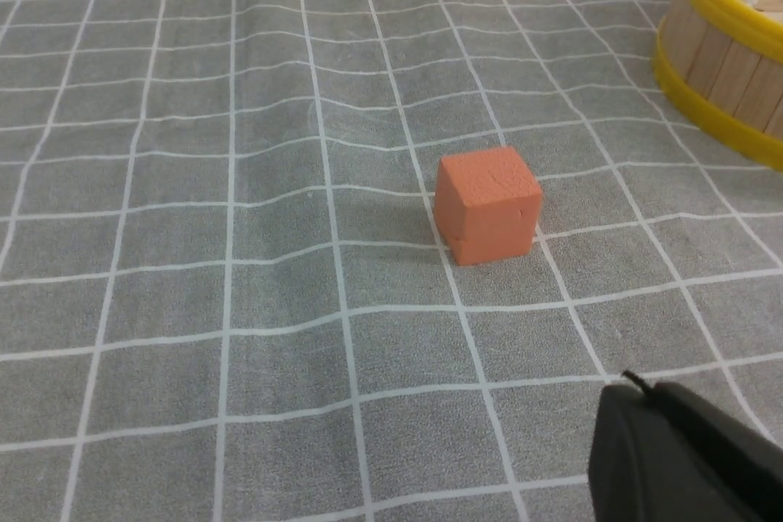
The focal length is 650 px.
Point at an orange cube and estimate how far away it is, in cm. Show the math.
Position in the image: (488, 189)
Endpoints: (479, 151), (497, 260)
Size in the image = √((497 - 479)² + (260 - 151)²) = 110 px
Physical size ≈ 4.9 cm
Distance = focal length × physical size / size in the image = 650 × 4.9 / 110 = 29.0 cm
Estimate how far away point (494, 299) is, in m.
0.27
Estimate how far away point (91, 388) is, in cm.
24.0
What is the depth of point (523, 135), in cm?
35.5
